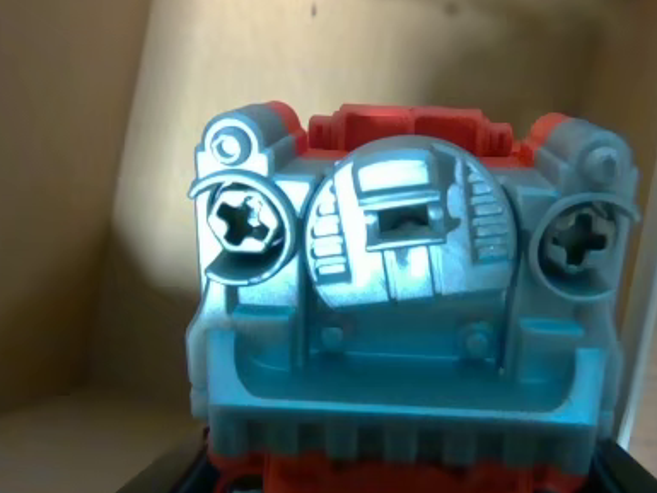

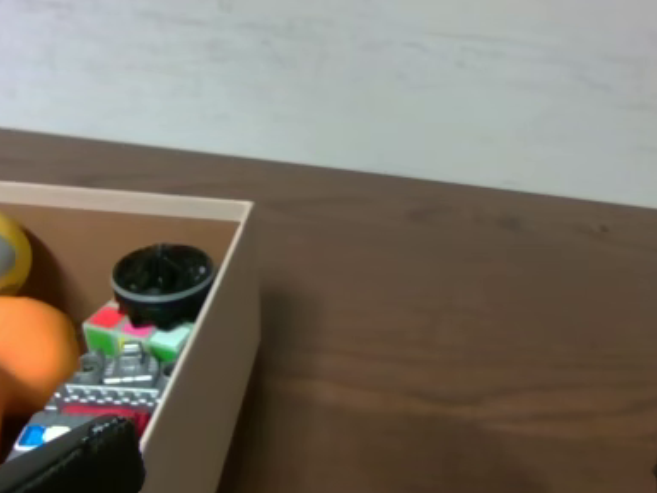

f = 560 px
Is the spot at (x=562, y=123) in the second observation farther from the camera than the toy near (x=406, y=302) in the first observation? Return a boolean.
true
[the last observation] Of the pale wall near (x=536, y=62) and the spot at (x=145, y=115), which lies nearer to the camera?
the pale wall near (x=536, y=62)
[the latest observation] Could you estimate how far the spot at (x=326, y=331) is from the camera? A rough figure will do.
38 cm
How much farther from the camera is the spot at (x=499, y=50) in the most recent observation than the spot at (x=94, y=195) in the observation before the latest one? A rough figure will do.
30 cm
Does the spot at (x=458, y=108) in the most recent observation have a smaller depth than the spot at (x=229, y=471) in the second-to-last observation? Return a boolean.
false
